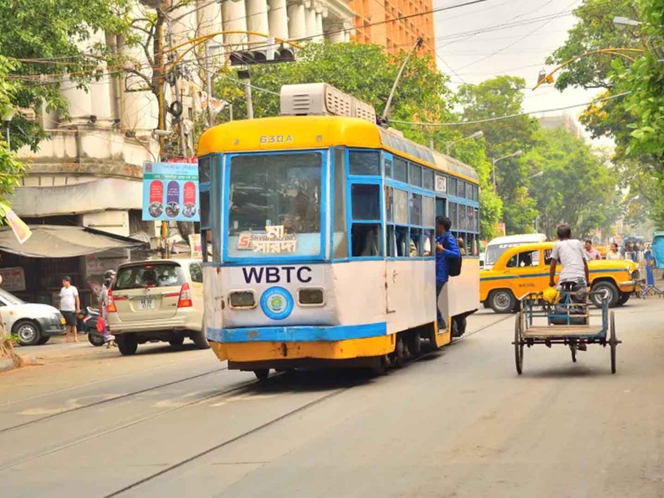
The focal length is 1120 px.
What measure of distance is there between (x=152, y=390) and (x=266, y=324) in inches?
88.9

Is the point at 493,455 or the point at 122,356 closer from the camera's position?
the point at 493,455

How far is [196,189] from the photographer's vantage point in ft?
102

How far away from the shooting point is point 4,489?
783 centimetres

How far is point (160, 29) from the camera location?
30.4 meters

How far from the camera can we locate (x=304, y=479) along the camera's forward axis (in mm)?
7602

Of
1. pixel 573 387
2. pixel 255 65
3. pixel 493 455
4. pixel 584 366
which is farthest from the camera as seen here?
pixel 255 65

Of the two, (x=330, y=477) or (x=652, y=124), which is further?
(x=652, y=124)

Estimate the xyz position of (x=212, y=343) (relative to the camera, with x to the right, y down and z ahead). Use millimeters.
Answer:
(-1467, 1156, 13685)

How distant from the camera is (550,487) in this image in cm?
708

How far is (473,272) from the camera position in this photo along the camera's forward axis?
66.7 feet

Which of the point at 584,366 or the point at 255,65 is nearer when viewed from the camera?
the point at 584,366

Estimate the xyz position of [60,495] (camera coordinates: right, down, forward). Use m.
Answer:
(-1.82, 1.65, 7.48)

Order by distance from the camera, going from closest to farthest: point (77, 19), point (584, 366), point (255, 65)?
point (584, 366)
point (77, 19)
point (255, 65)

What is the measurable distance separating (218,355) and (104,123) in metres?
26.7

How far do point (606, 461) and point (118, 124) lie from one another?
33.8 m

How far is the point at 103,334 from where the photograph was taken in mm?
26427

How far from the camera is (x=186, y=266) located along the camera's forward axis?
71.8 ft

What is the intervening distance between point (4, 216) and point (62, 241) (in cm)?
1146

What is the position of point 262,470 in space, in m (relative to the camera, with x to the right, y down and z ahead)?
(-0.50, 1.59, 8.02)

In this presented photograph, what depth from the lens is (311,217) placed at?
42.4 feet

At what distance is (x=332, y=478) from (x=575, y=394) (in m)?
4.89

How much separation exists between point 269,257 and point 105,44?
26.5m
